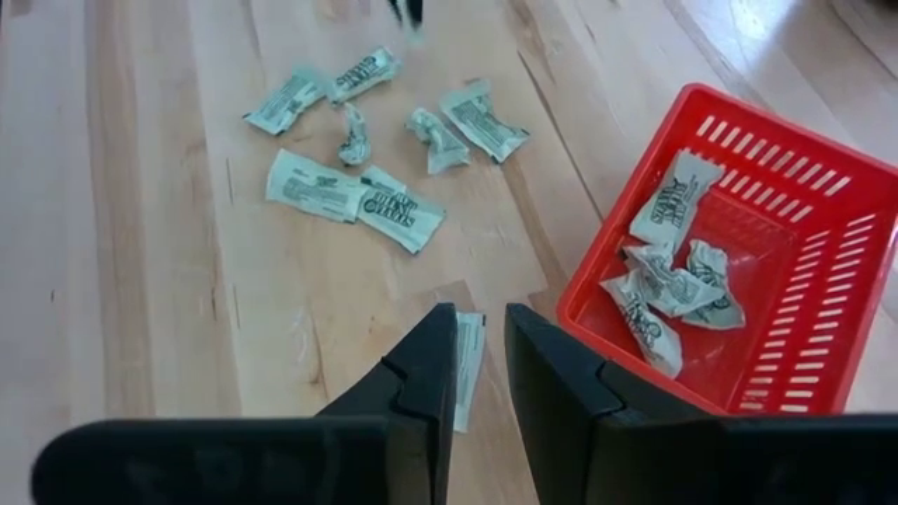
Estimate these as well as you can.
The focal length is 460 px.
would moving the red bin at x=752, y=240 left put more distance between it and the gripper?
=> nope
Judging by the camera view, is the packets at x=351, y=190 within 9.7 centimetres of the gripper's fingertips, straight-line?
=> nope
